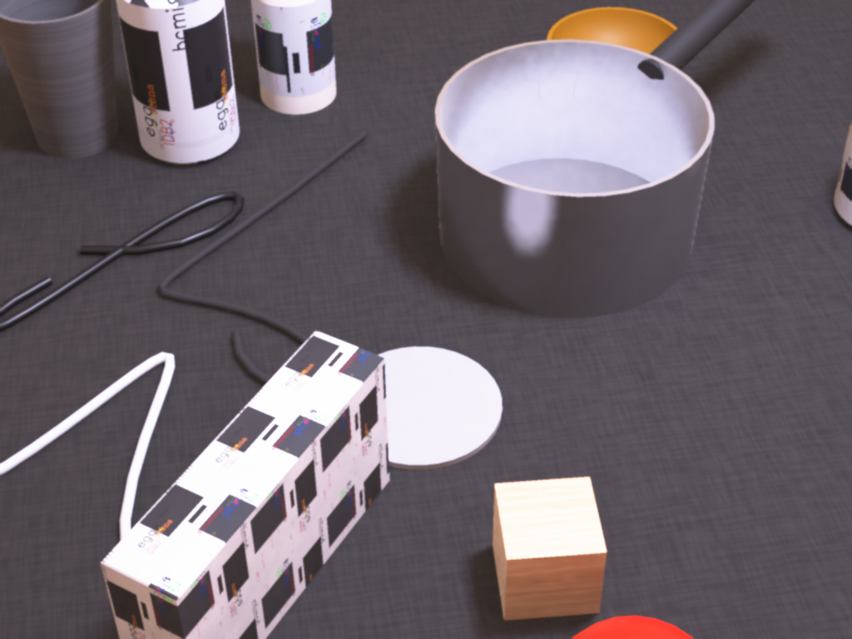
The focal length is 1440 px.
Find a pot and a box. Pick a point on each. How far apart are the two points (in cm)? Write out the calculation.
Pot: pixel (578, 146), depth ≈ 99.0 cm
Box: pixel (259, 503), depth ≈ 65.0 cm
Gap across the image ≈ 27.1 cm
Depth gap = 99.0 - 65.0 = 34.0 cm
Distance = √(gap across the image² + depth gap²) = √(27.1² + 34.0²) = 43.5 cm
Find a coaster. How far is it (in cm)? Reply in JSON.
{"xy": [438, 407], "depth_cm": 81.9}
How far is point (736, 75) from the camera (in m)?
1.08
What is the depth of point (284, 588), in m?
0.71
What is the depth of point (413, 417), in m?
0.81
